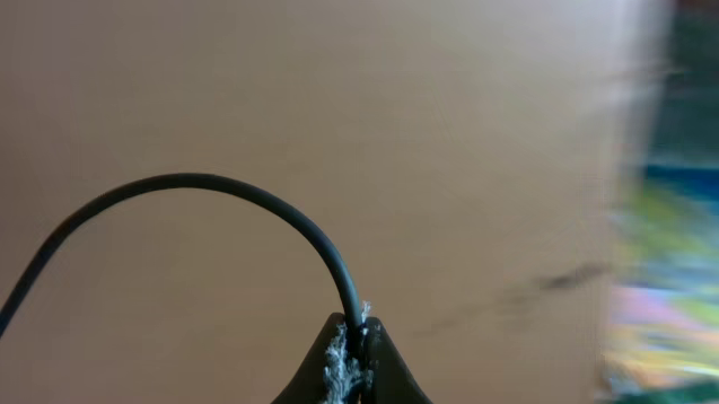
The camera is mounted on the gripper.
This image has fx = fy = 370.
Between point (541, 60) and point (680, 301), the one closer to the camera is point (541, 60).
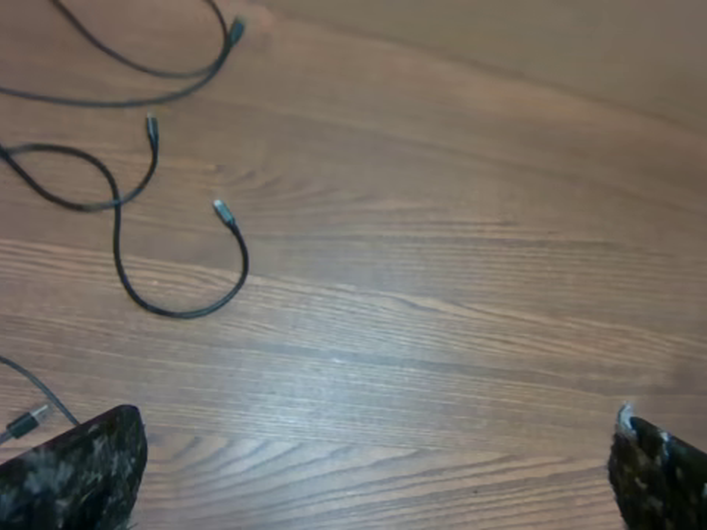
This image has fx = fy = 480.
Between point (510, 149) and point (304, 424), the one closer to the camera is point (304, 424).
